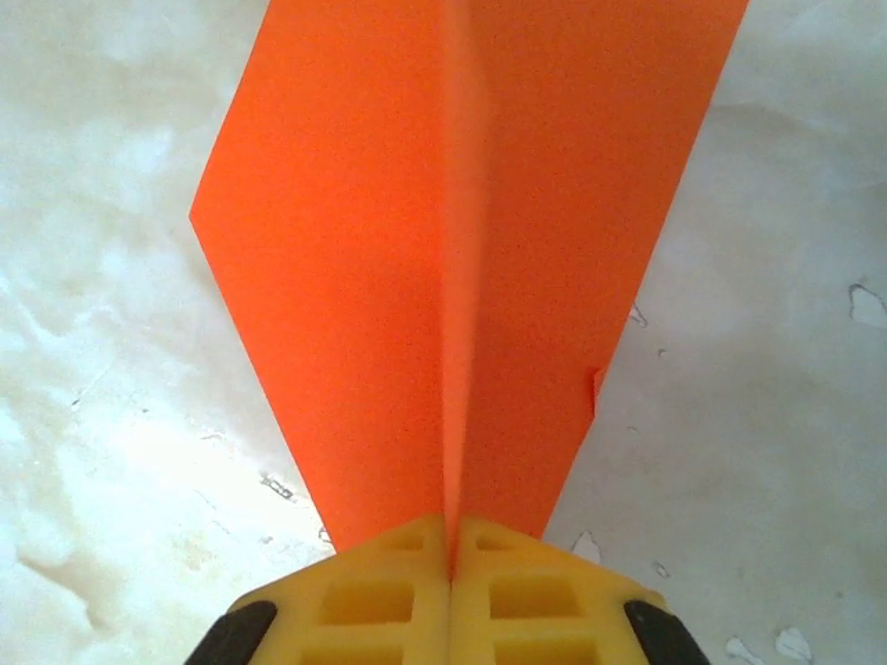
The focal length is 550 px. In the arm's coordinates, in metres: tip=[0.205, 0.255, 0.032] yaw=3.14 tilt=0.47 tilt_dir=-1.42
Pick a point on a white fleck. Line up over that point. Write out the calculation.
White fleck: at (793, 644)
Going straight down, the gripper lands at: (454, 504)
Error right in the picture: about 0.072 m
Error up in the picture: about -0.030 m
Picture right, in the arm's axes = (cos(yaw), sin(yaw)) = (cos(3.14), sin(3.14)) = (-1.000, 0.002)
Picture up, in the arm's axes = (-sin(yaw), cos(yaw)) = (-0.002, -1.000)
Move = error right * picture right + error up * picture up = 0.072 * (-1.000, 0.002) + (-0.030) * (-0.002, -1.000) = (-0.072, 0.030) m
New position = tip + move = (0.205, 0.255) + (-0.072, 0.030) = (0.133, 0.285) m
Distance to move = sqrt((-0.072)^2 + 0.030^2) = 0.078 m
Lined up before moving (within 0.02 m)? 0.078 >= 0.02, so no
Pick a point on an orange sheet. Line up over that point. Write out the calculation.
Orange sheet: at (438, 183)
Going straight down, the gripper lands at: (454, 504)
Error right in the picture: about -0.003 m
Error up in the picture: about 0.069 m
Picture right, in the arm's axes = (cos(yaw), sin(yaw)) = (cos(3.14), sin(3.14)) = (-1.000, 0.002)
Picture up, in the arm's axes = (-sin(yaw), cos(yaw)) = (-0.002, -1.000)
Move = error right * picture right + error up * picture up = -0.003 * (-1.000, 0.002) + 0.069 * (-0.002, -1.000) = (0.003, -0.069) m
New position = tip + move = (0.205, 0.255) + (0.003, -0.069) = (0.208, 0.186) m
Distance to move = sqrt(0.003^2 + (-0.069)^2) = 0.069 m
Lined up before moving (within 0.02 m)? 0.069 >= 0.02, so no
